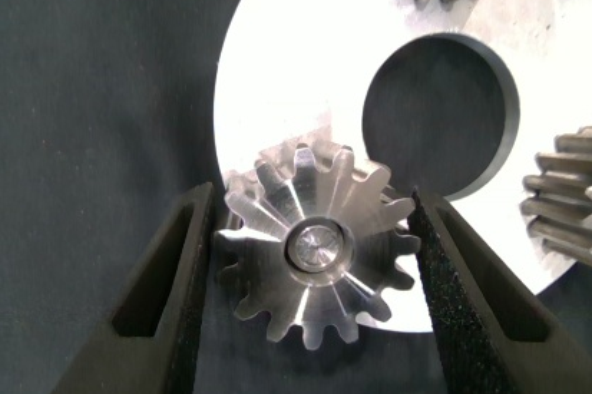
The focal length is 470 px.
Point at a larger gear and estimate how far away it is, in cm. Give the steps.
Position in the image: (318, 242)
Opposite edges: (232, 252), (416, 238)
Apparent size = √((416 - 232)² + (252 - 238)²) = 185 px
True size ≈ 4.3 cm
Depth = focal length × true size / apparent size = 470 × 4.3 / 185 = 10.9 cm
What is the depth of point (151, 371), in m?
0.071
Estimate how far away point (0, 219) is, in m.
0.140
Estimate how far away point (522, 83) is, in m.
0.146
